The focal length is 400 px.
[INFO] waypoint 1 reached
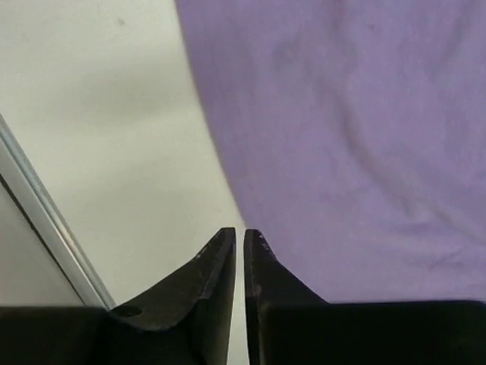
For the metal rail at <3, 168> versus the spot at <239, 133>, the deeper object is the metal rail at <3, 168>.
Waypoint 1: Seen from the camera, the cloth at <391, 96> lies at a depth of 21 cm.
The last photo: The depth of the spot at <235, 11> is 20 cm.
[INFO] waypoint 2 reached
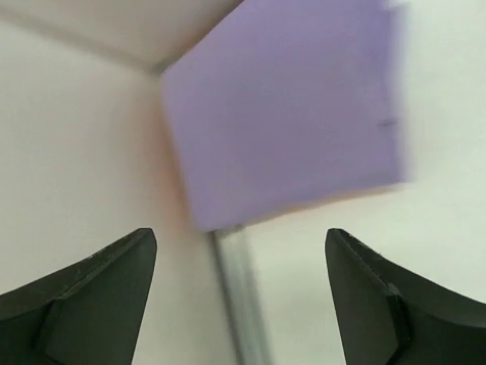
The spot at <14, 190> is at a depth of 38 cm.
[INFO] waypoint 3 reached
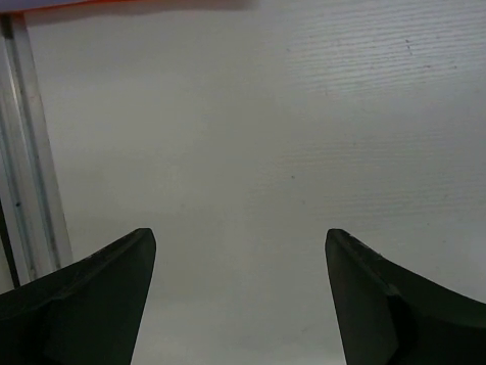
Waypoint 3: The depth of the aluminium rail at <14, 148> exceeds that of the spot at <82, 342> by 24 cm.
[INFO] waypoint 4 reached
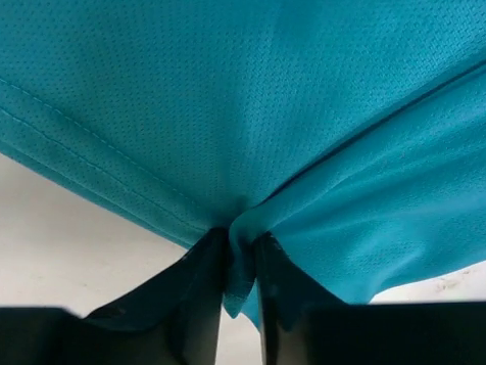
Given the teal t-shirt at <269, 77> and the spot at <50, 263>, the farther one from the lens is the spot at <50, 263>.
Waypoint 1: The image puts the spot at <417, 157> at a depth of 22 cm.
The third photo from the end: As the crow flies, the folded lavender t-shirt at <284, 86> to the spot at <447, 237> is 21 cm.
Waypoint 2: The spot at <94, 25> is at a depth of 44 cm.
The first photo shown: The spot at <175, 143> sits 24 cm from the camera.
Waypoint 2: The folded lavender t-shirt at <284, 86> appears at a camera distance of 40 cm.
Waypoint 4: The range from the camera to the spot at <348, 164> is 12 cm.
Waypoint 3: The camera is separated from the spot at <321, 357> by 38 cm.
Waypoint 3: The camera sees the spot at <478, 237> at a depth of 36 cm.
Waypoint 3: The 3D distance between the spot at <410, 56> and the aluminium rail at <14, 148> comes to 34 cm.
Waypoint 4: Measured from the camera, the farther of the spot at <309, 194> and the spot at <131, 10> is the spot at <309, 194>.
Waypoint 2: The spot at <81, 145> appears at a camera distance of 46 cm.
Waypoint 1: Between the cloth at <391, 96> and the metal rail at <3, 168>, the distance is 26 cm.
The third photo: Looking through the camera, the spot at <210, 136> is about 34 cm away.
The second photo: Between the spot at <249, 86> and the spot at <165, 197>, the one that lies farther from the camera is the spot at <165, 197>.
